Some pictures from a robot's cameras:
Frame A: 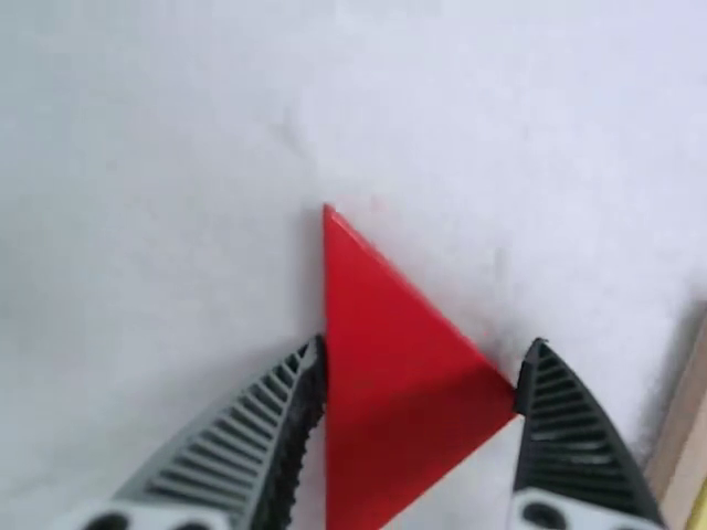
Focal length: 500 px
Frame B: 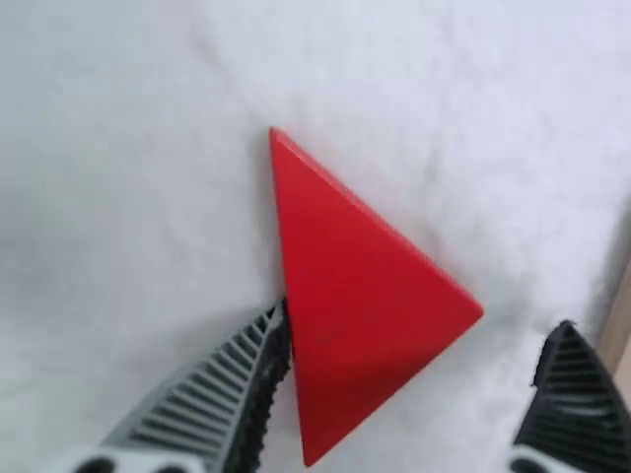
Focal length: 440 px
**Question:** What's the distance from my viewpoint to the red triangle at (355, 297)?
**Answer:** around 108 mm

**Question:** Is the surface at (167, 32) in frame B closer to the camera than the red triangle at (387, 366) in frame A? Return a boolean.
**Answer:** true

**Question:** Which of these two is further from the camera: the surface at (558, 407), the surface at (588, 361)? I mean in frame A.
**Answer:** the surface at (588, 361)

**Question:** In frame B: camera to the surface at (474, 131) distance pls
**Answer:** around 96 mm

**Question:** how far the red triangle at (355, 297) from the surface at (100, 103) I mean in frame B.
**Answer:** around 72 mm

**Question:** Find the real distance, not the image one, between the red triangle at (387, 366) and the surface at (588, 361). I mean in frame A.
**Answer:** around 50 mm

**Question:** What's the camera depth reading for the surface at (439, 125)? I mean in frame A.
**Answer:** around 105 mm

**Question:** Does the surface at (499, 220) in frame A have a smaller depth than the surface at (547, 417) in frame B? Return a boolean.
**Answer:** false

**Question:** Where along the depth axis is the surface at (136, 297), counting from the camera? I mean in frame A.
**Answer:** around 116 mm

